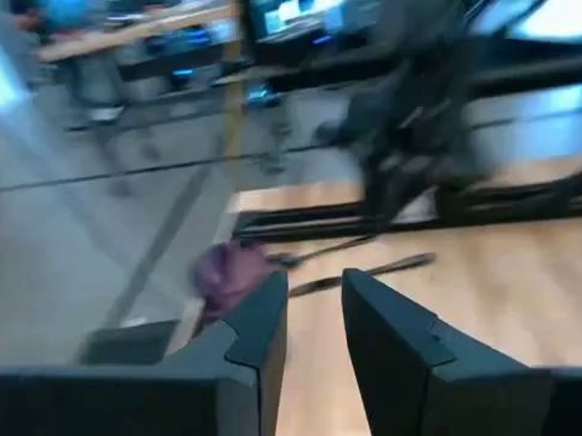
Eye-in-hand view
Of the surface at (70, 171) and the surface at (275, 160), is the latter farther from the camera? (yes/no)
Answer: no
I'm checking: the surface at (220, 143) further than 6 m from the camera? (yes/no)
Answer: no
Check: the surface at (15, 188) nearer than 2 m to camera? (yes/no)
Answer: no
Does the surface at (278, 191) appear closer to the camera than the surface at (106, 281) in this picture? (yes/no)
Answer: yes
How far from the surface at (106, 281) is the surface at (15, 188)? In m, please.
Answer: 2.06 m
